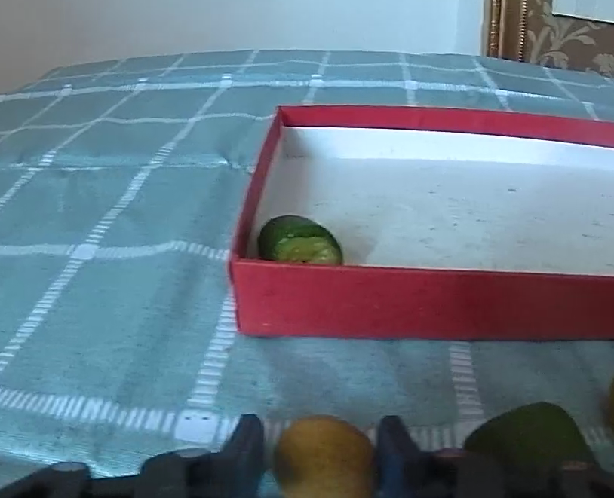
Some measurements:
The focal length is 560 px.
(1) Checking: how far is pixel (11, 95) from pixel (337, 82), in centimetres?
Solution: 36.7 cm
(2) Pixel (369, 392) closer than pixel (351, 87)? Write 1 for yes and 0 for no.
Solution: 1
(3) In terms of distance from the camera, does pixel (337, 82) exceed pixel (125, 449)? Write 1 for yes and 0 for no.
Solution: 1
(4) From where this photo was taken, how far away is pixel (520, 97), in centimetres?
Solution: 50.8 cm
